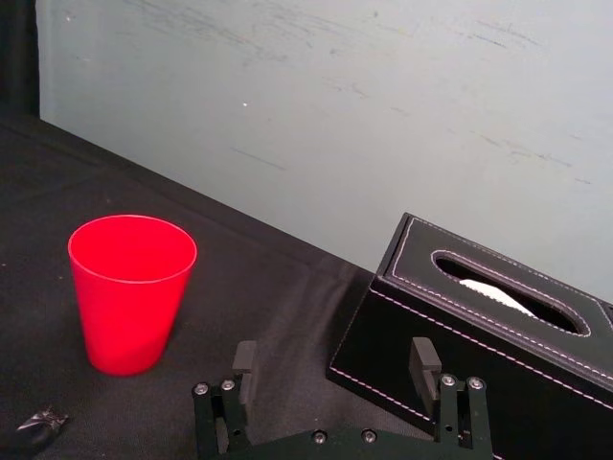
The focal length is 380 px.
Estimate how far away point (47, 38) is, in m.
0.756
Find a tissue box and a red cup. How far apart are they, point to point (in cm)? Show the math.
Tissue box: pixel (484, 335), depth ~ 21.9 cm
Red cup: pixel (130, 290), depth ~ 18.1 cm
Difference across the image ~ 19.1 cm
Depth difference = 21.9 - 18.1 = 3.8 cm
Distance = sqrt(difference across the image**2 + depth difference**2) = sqrt(19.1**2 + 3.8**2) = 19.5 cm
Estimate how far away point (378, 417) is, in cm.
25.8
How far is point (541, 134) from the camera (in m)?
0.567
